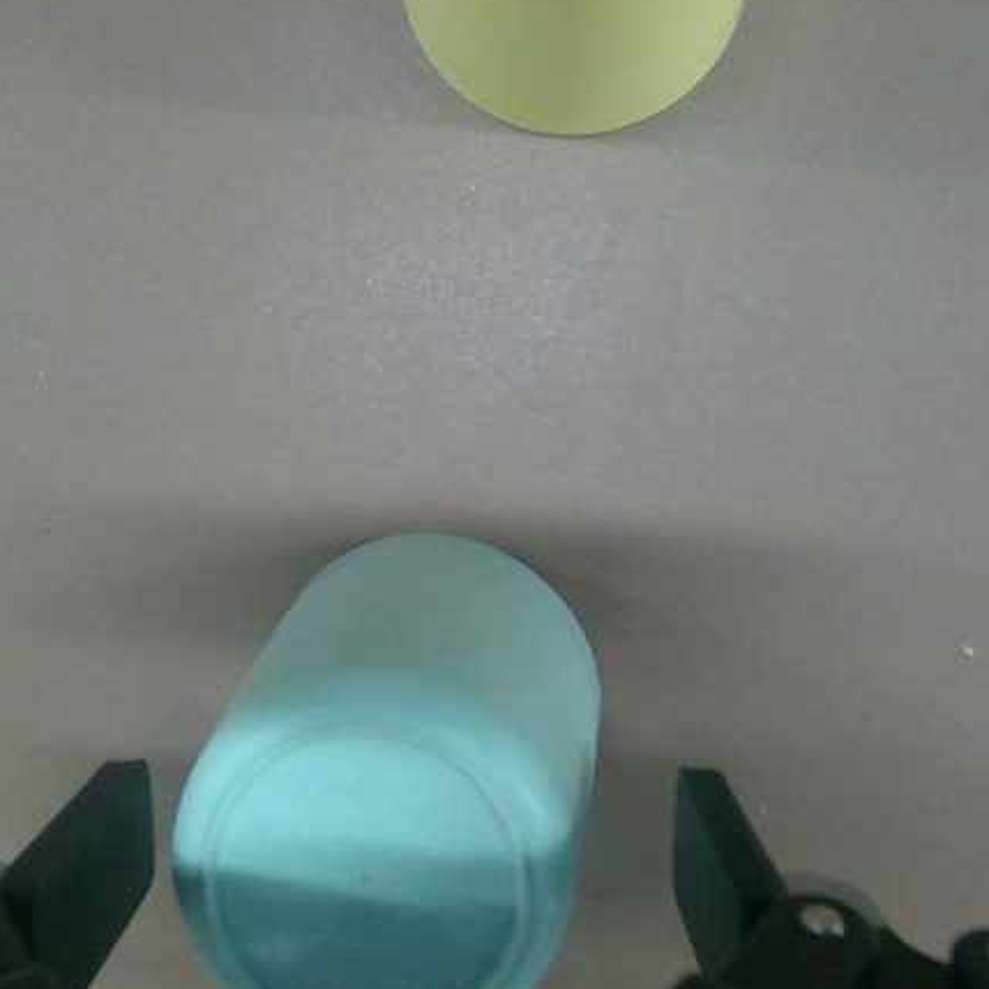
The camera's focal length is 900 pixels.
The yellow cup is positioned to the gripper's right.
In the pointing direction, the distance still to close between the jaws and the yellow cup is 0.8 cm.
